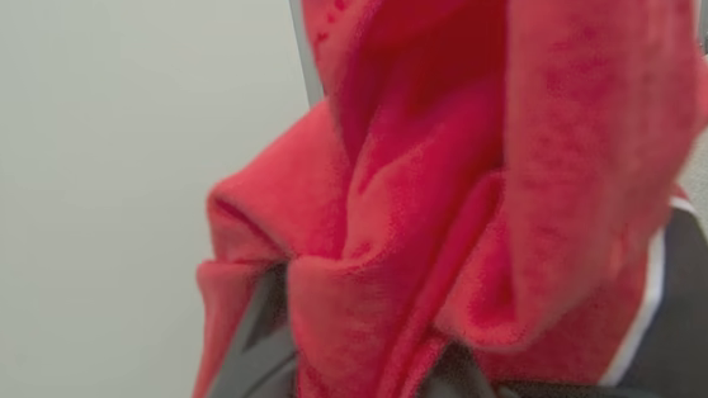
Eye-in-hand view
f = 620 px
Tell me the distance from the viewpoint to the spot at pixel (x=149, y=302). Roughly is fine.
Answer: I'd say 69 cm.
Tell me the distance from the viewpoint to the spot at pixel (x=301, y=61). Roughly is fine.
Answer: I'd say 75 cm.
Tell me the distance from the viewpoint to the spot at pixel (x=23, y=387). Roughly is fine.
Answer: I'd say 62 cm.
Tell me the distance from the viewpoint to the spot at pixel (x=321, y=345). Roughly is fine.
Answer: I'd say 8 cm.
Tell me the distance from the viewpoint to the spot at pixel (x=32, y=189). Roughly is fine.
Answer: I'd say 59 cm.
Tell me the distance from the viewpoint to the spot at pixel (x=278, y=34). Roughly is fine.
Answer: I'd say 72 cm.
What's the distance between the spot at pixel (x=23, y=387) and the spot at pixel (x=301, y=61)? Roughly is fine.
Answer: Around 46 cm, point to point.
